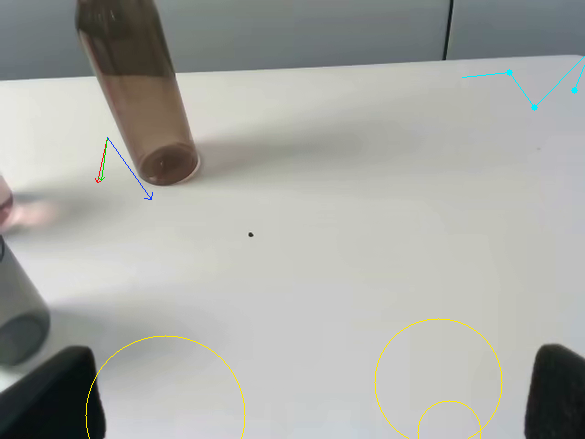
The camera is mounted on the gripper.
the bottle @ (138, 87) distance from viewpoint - 18.5 inches
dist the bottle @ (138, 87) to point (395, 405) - 12.7 inches
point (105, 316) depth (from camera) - 17.5 inches
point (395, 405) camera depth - 15.0 inches
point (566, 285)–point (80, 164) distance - 18.4 inches
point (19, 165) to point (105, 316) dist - 9.2 inches
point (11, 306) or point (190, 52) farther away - point (190, 52)
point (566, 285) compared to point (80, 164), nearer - point (566, 285)
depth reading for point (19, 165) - 22.9 inches
